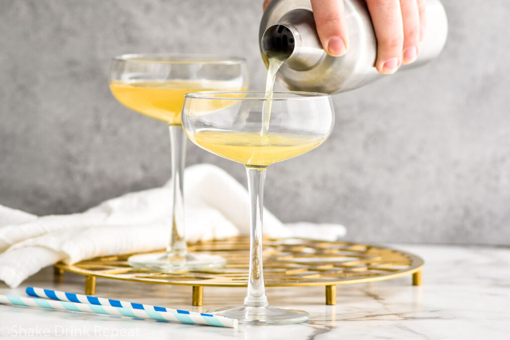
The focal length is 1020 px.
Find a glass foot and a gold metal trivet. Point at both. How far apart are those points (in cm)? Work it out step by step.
Glass foot: pixel (262, 315), depth ≈ 65.4 cm
Gold metal trivet: pixel (277, 267), depth ≈ 79.3 cm
Gap across the image ≈ 2.1 cm
Depth gap = 79.3 − 65.4 = 13.9 cm
Straight-line distance = √(gap across the image² + depth gap²) = √(2.1² + 13.9²) = 14.1 cm
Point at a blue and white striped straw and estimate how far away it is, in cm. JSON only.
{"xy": [103, 300], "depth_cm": 67.5}
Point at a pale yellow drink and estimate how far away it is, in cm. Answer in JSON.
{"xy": [165, 95], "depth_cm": 82.2}
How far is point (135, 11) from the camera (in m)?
1.058
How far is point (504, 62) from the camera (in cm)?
106.6
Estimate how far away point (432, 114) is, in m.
1.076
